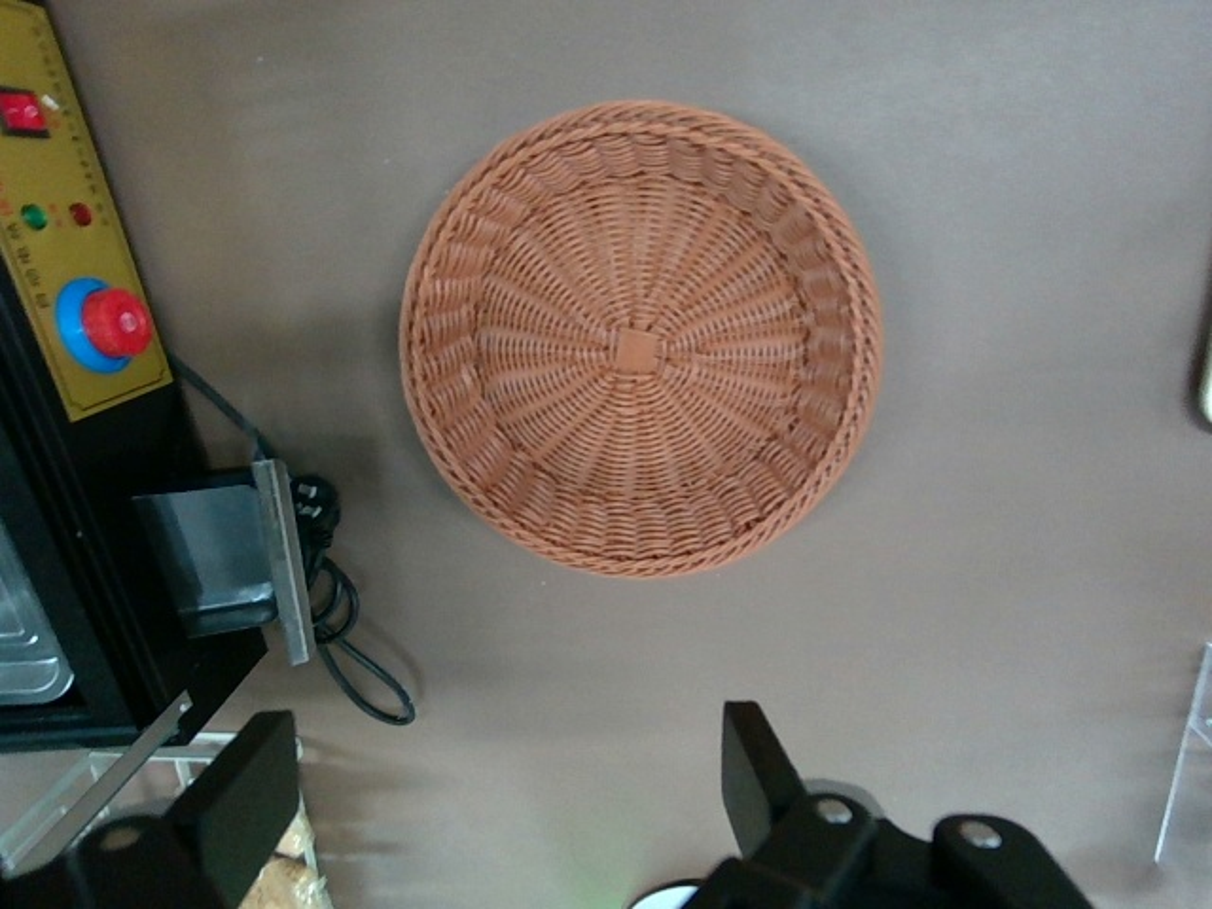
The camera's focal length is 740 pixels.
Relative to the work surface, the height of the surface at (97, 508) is 11.5 centimetres.
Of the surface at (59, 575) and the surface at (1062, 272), the surface at (1062, 272) is lower.
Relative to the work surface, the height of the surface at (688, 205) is 1.6 centimetres.
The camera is 49.5 centimetres above the work surface.
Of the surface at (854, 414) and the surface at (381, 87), the surface at (381, 87) is lower.
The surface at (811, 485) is 5.8 centimetres above the work surface.
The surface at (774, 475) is 3.5 centimetres above the work surface.
